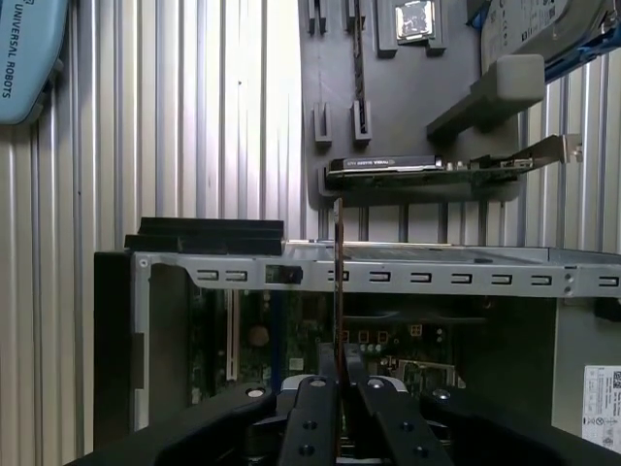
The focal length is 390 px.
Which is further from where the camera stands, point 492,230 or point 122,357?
point 492,230

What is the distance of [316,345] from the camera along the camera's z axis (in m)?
0.362

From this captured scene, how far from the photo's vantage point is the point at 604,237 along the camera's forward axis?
0.376 metres

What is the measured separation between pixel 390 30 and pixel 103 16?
0.889ft

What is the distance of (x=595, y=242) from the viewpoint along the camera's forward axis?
37.6 centimetres

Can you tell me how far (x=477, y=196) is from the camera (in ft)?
1.213

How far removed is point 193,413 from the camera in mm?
98

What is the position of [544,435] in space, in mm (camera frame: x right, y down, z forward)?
(54, 46, 88)

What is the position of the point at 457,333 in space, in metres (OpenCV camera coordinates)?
(0.139, 0.092, 0.363)

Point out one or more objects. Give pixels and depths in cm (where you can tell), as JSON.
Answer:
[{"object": "expansion card", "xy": [426, 167], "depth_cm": 29.2}, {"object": "processor chip", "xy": [416, 17], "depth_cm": 34.9}, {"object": "ram", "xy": [338, 271]}]

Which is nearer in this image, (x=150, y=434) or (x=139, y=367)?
(x=150, y=434)

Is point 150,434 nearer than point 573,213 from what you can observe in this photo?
Yes

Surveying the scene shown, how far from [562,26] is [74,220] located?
0.429 metres

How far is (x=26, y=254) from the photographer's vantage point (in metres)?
0.367

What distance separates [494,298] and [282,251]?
0.586 feet

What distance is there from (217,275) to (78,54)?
0.999ft

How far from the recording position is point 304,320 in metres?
0.361

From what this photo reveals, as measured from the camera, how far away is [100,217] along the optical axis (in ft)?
1.201
